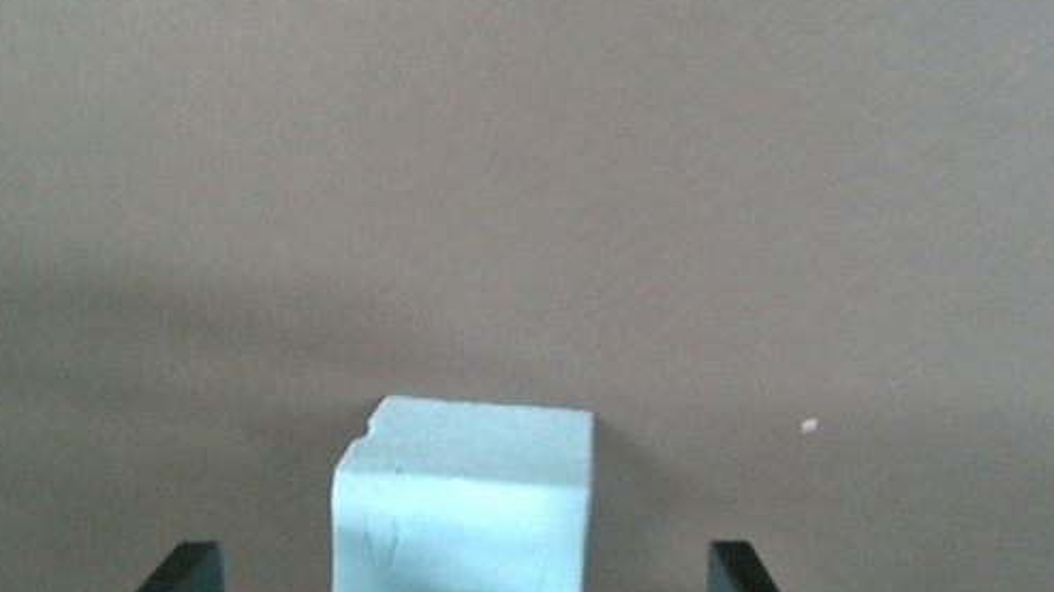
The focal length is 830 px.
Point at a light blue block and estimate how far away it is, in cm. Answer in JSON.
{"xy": [462, 499], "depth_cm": 17.0}
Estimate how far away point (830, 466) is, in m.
0.23
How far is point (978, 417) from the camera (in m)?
0.23
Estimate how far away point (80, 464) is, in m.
0.25
